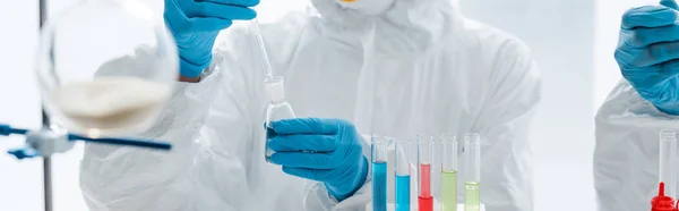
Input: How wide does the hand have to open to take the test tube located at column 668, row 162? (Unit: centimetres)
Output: ~1.6 centimetres.
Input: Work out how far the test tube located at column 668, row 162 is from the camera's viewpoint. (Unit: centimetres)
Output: ~116.7 centimetres.
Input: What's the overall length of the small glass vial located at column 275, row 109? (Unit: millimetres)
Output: ~92 millimetres.
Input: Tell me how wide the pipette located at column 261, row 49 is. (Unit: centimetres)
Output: ~0.9 centimetres.
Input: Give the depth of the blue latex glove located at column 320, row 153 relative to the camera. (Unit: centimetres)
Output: ~131.0 centimetres.
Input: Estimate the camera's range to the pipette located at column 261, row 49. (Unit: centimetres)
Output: ~135.2 centimetres.
